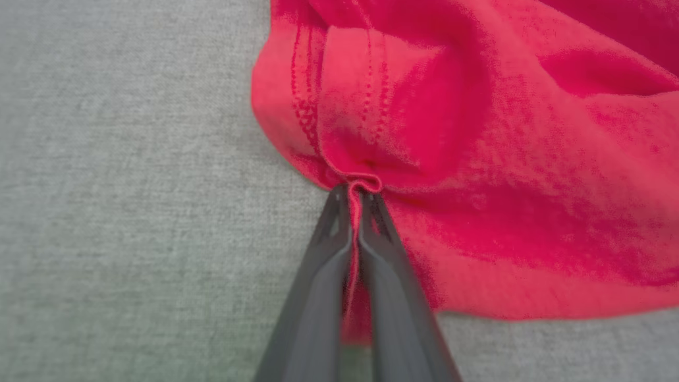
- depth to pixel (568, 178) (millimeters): 84
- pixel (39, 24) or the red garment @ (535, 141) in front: red garment @ (535, 141)
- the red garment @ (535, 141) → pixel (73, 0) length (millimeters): 204
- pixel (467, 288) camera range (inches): 3.5
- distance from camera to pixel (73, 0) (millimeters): 147
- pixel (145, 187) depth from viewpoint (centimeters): 10.4
